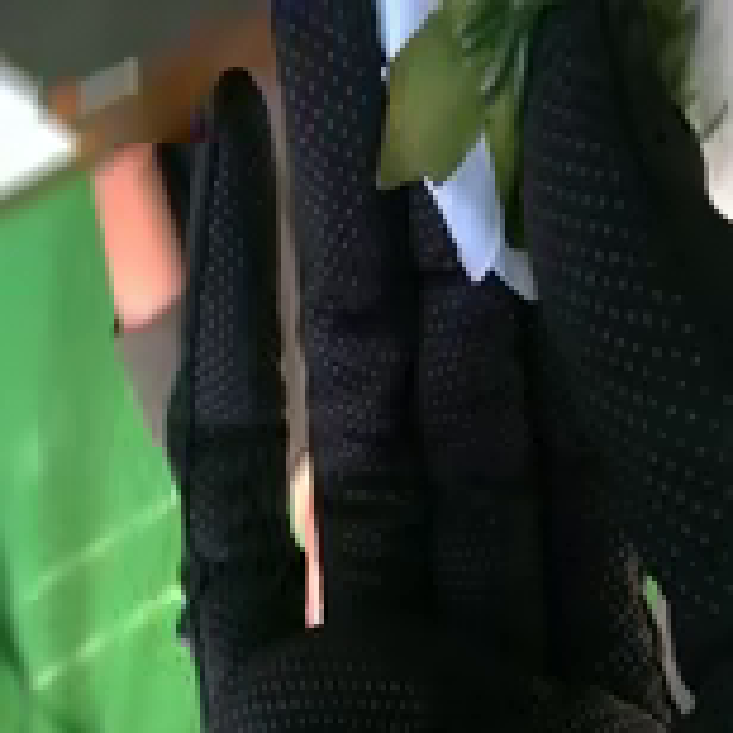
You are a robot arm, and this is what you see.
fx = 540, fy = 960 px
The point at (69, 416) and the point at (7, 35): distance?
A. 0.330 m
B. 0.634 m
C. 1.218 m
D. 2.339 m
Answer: C
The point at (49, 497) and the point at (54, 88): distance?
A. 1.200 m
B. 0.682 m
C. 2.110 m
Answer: A
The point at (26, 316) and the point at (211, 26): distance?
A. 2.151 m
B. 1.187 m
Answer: B
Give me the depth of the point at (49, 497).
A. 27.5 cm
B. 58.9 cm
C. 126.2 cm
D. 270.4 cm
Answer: C
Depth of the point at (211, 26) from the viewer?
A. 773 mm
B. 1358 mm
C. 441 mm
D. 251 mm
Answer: D
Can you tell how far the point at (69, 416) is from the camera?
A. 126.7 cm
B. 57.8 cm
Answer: A
